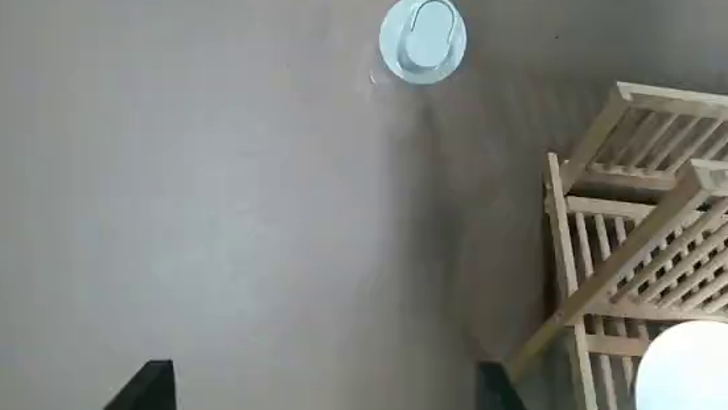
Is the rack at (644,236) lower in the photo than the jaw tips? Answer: No.
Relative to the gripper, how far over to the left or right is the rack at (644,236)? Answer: About 21.9 cm to the right, I think.
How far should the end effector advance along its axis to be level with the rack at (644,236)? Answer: Looks like 22.8 cm.
